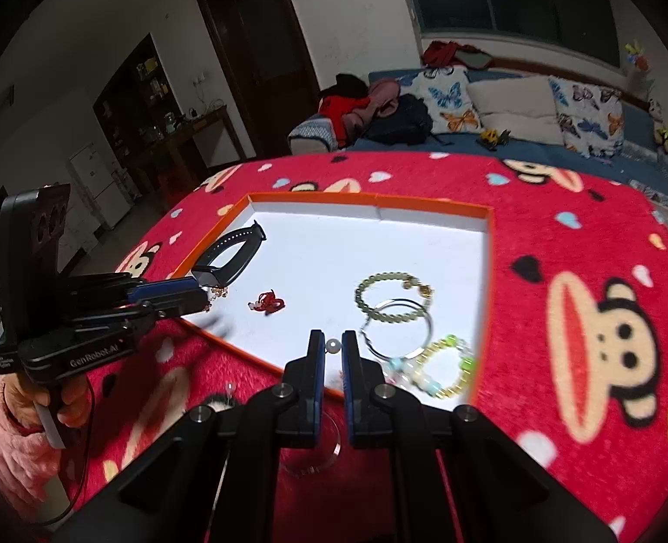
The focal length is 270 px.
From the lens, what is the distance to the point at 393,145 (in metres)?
1.221

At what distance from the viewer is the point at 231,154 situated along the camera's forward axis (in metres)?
2.504

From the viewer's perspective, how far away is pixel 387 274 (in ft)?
0.725

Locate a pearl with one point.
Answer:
(333,346)

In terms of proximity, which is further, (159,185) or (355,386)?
(159,185)

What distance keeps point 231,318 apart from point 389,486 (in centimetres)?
19.3

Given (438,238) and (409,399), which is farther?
(438,238)

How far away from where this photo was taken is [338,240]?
0.271 meters

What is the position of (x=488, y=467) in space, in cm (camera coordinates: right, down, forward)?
(3.8, 4.8, 4.4)

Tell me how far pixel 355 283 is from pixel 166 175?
9.472ft

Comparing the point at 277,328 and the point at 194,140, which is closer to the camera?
the point at 277,328

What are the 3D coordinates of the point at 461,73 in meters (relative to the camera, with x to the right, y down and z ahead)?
(0.756, -1.178, 1.124)

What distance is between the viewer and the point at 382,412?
0.073 metres

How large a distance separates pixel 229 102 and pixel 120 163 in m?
2.854

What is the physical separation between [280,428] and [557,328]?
0.670 feet

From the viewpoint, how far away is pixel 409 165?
14.06 inches

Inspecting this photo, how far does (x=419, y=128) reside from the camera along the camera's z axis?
3.684 feet

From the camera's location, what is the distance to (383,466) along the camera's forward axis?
0.127m
